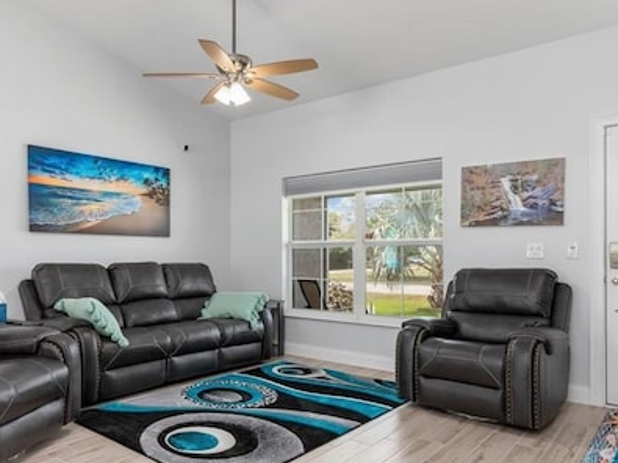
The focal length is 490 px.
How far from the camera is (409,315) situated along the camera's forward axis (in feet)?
15.6

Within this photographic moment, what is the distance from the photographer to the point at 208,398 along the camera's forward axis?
3526 millimetres

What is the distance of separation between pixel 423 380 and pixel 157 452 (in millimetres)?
1840

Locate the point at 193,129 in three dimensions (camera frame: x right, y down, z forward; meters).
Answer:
(-1.36, -1.19, 5.62)

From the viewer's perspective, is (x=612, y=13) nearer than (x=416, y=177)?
Yes

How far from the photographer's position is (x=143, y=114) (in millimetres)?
5092

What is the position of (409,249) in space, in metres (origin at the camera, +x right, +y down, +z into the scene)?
(0.96, 0.18, 4.82)

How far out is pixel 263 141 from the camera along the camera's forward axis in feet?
19.0

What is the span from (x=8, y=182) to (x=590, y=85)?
185 inches

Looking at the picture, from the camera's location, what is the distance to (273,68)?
335cm

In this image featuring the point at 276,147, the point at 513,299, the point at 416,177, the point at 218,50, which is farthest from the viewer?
the point at 276,147

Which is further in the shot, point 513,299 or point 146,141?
point 146,141

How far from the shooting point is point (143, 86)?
5.09m

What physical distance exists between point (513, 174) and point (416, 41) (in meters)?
1.36

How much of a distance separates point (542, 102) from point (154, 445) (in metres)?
3.78

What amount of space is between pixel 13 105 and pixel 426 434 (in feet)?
13.6

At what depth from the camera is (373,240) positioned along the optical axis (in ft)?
16.5

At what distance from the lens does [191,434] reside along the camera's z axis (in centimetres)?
283

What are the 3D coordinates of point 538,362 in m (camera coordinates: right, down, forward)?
(1.37, 0.79, 3.01)

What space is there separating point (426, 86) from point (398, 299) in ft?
6.63

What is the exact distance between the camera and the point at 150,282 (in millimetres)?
4496

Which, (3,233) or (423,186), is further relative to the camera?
(423,186)

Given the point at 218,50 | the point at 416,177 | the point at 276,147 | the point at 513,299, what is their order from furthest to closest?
the point at 276,147 > the point at 416,177 > the point at 513,299 > the point at 218,50
